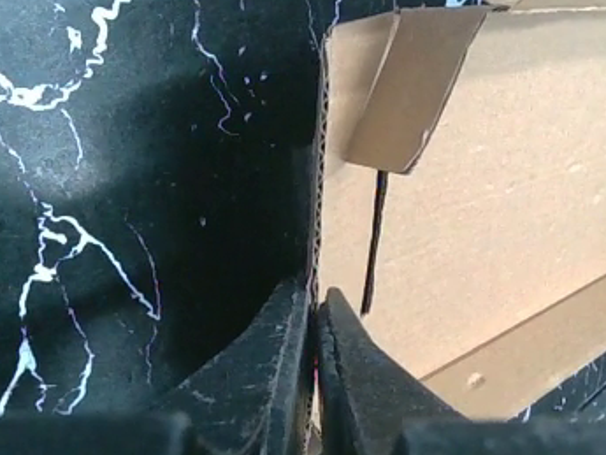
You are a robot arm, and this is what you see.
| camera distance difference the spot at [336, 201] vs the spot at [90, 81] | 0.029 metres |
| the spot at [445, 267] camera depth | 0.224 metres |
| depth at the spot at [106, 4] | 0.149 metres |
